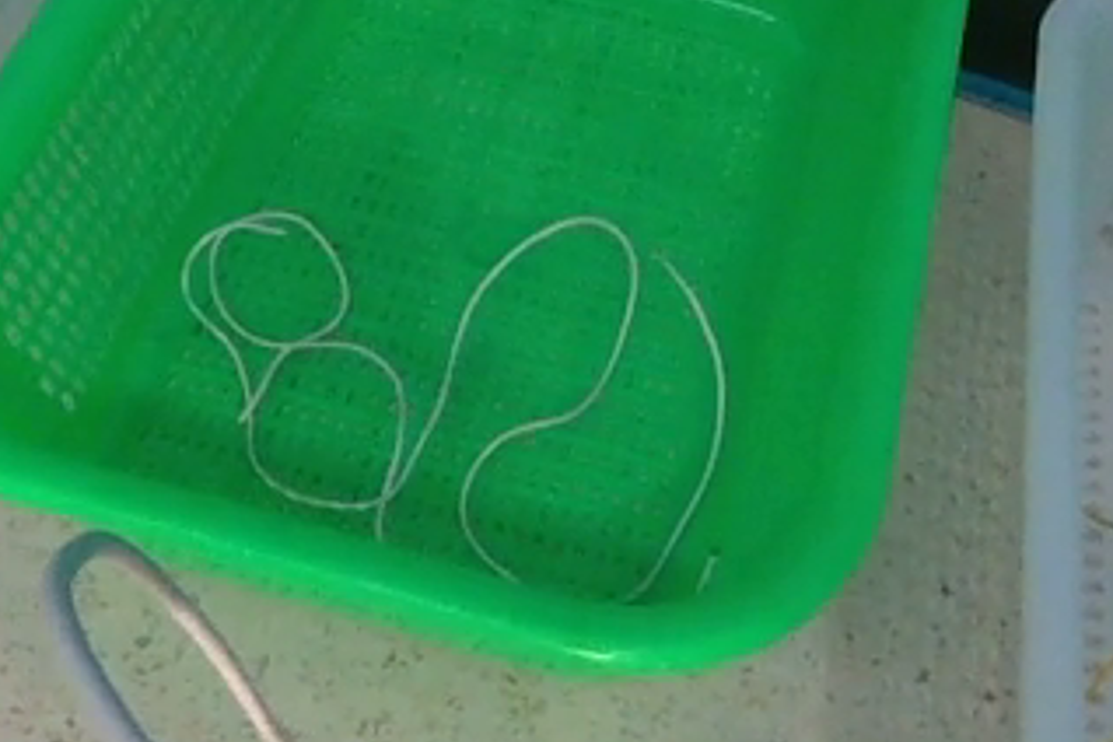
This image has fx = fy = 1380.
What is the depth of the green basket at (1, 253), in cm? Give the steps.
True span ~ 26.3 cm
Opposite edges: (35, 27), (922, 273)
Span in pixels = sqrt((922 - 35)**2 + (273 - 27)**2) = 920 px
Distance = focal length * true span / span in pixels = 1380 * 26.3 / 920 = 39.5 cm
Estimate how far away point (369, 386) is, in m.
0.456
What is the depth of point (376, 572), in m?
0.316
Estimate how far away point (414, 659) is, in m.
0.412
